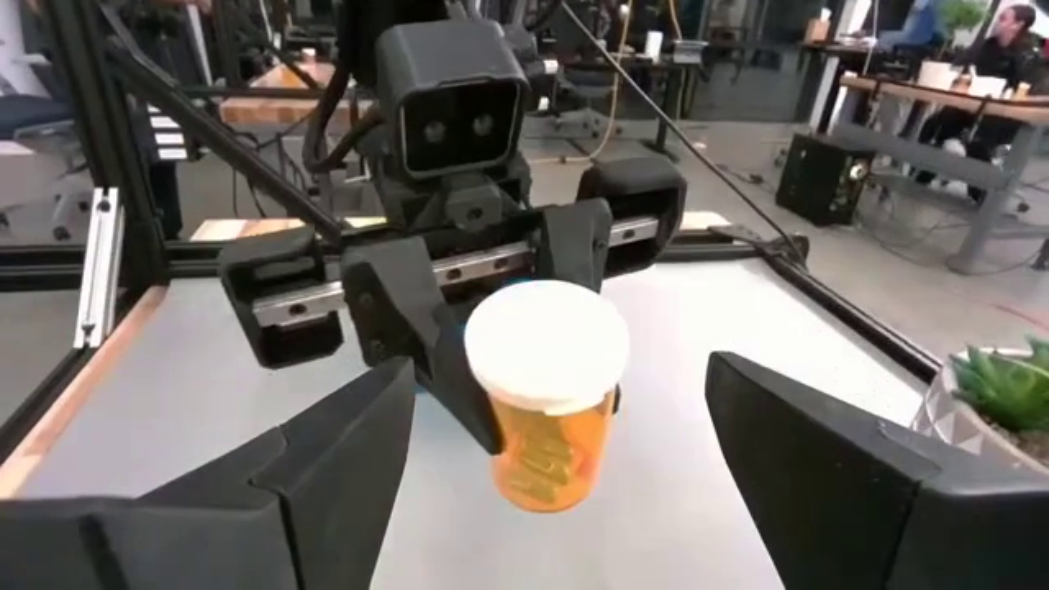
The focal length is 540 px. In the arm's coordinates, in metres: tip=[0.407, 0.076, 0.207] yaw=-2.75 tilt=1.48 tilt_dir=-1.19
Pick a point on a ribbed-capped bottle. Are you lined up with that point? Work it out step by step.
Ribbed-capped bottle: at (546, 394)
Going straight down, the gripper lands: below the picture
Error right in the picture ≈ -0.003 m
Error up in the picture ≈ 0.016 m
Picture right, in the arm's axes = (cos(yaw), sin(yaw)) = (cos(-2.75), sin(-2.75)) = (-0.924, -0.382)
Picture up, in the arm's axes = (-sin(yaw), cos(yaw)) = (0.382, -0.924)
Move = error right * picture right + error up * picture up = -0.003 * (-0.924, -0.382) + 0.016 * (0.382, -0.924) = (0.009, -0.014) m
Goal = tip + move = (0.407, 0.076) + (0.009, -0.014) = (0.416, 0.062) m
Distance to move = sqrt(0.009^2 + (-0.014)^2) = 0.017 m
Lined up (within 0.02 m)? 0.017 < 0.02, so yes
